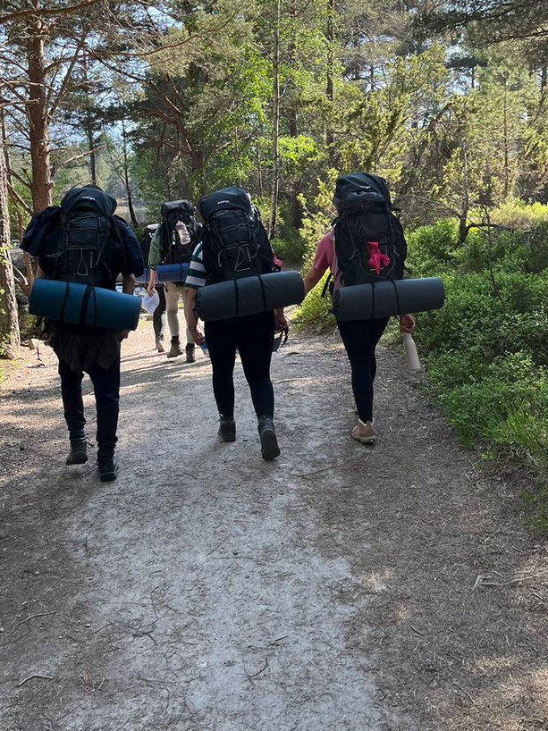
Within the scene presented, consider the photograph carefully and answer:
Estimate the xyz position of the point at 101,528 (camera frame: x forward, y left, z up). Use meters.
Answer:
(3.77, 1.04, -0.97)

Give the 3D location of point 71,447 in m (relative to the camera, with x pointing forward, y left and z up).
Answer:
(4.61, 1.52, -0.61)

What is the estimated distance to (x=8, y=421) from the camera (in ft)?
18.9

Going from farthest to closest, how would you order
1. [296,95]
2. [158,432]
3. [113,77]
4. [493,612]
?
[296,95] → [113,77] → [158,432] → [493,612]

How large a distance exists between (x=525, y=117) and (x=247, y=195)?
18948mm

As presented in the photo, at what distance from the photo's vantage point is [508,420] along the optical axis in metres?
4.45

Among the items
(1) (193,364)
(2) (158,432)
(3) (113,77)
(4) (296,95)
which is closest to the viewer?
(2) (158,432)

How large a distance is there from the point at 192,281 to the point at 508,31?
9892mm

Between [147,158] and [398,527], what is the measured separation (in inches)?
1290

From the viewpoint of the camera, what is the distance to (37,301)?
3.82 meters

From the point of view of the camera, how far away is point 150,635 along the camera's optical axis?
2871mm

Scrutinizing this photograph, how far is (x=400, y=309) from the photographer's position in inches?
168

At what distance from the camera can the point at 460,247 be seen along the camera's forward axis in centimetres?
976

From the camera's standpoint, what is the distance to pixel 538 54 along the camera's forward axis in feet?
37.0

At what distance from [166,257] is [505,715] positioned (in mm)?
5785

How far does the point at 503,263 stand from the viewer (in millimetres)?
8534

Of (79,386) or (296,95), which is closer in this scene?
(79,386)

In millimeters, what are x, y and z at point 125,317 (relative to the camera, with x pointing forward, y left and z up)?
(3975, 974, 316)

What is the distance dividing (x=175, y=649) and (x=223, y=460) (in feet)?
6.38

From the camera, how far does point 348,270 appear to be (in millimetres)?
4339

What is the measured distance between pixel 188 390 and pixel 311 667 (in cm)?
422

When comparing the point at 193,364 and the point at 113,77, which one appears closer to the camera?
the point at 193,364
